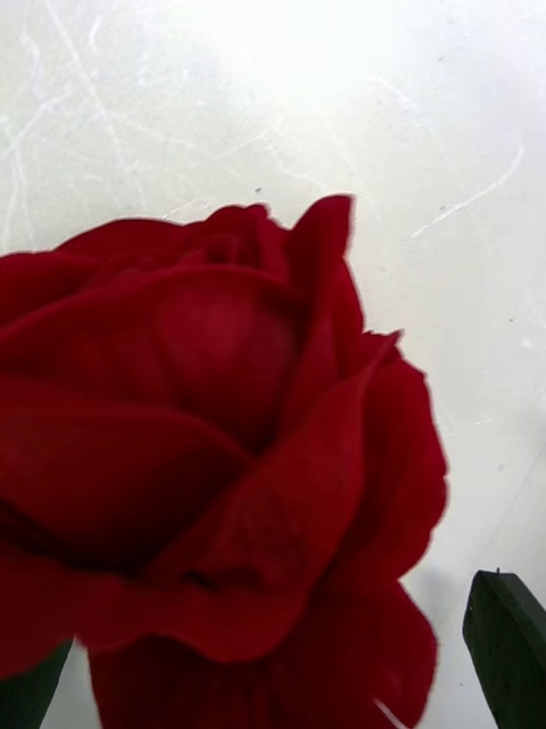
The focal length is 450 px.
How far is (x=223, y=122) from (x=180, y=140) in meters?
0.011

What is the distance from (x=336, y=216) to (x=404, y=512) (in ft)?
0.146

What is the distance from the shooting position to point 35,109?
95 millimetres

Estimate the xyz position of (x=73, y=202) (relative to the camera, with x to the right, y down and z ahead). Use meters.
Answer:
(-0.044, -0.036, 0.098)

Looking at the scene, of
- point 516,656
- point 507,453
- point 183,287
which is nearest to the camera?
point 183,287

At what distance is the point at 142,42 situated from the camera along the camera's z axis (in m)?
0.098

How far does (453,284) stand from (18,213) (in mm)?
107

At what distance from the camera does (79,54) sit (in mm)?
95

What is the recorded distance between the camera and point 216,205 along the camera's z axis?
0.105 metres

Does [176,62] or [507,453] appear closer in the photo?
[176,62]

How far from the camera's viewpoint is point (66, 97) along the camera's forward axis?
96 mm

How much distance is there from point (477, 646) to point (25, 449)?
10.5cm

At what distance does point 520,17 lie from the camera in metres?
0.116

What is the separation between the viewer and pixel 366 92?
0.110m

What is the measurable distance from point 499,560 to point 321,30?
0.502 ft

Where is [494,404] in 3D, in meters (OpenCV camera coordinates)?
(0.064, 0.012, 0.127)

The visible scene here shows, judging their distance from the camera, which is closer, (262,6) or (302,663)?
(302,663)

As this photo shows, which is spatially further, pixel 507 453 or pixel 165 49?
pixel 507 453

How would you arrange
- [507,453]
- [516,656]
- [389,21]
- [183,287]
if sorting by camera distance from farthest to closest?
1. [507,453]
2. [389,21]
3. [516,656]
4. [183,287]

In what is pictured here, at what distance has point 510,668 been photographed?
3.36 inches

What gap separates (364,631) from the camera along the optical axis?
0.208ft

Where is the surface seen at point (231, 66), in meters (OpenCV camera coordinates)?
(-0.009, -0.069, 0.102)

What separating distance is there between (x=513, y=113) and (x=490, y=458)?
0.096 metres
